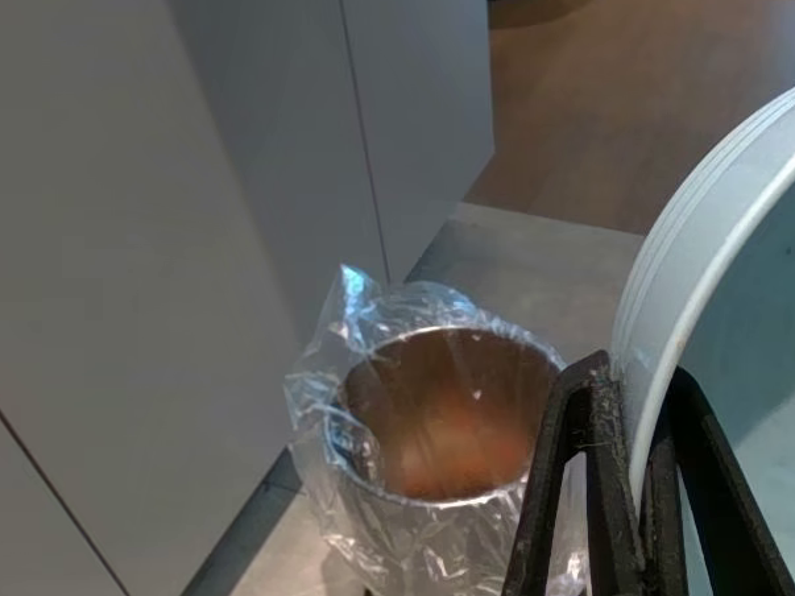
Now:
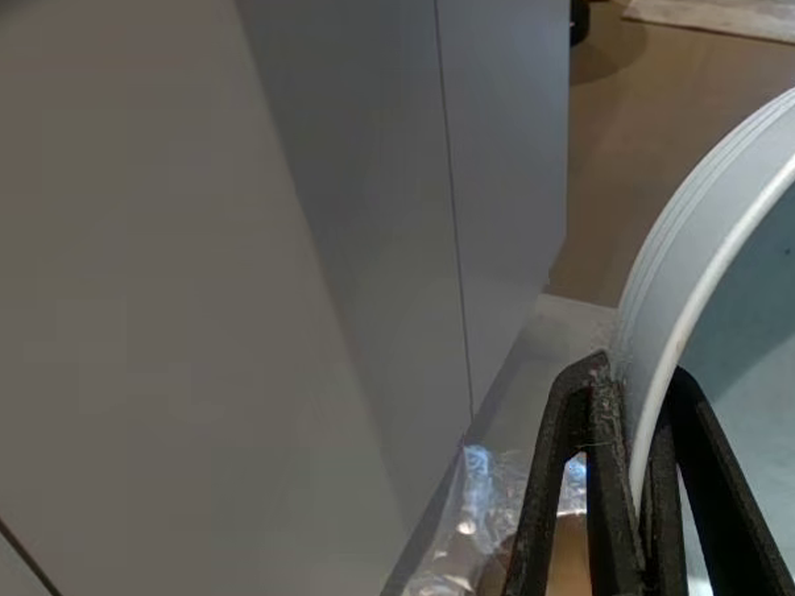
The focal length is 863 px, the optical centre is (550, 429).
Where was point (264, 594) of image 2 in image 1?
[152, 390]
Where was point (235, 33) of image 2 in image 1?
out of view
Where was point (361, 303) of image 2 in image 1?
[249, 134]
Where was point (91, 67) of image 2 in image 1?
out of view
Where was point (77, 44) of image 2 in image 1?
out of view
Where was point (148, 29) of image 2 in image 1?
out of view
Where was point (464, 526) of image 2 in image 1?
[338, 331]
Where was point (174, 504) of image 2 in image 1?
[46, 262]
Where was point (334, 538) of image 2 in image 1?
[231, 363]
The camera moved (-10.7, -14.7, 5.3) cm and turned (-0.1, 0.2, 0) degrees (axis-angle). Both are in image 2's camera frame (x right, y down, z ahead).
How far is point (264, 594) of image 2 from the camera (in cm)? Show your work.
In image 1: (152, 390)
Lens distortion: small
Without the rotation = (152, 390) rotated by (0.1, -0.2, 0) degrees = (148, 388)
Parallax in y = 388 - 594 = -206 px
Pixels from centre = 388 - 429 = -41 px
Depth = (focal length * move down - pixels from centre * move ahead) / parallax = (863 * (-14.7) - (-41) * 5.3) / (-206) = (-12686.1 - (-217.3)) / (-206) = -12468.8 / (-206) = 60.5 cm
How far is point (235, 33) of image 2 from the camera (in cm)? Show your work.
In image 1: out of view, so can't triangulate
Depth by eye ~ 43.9 cm
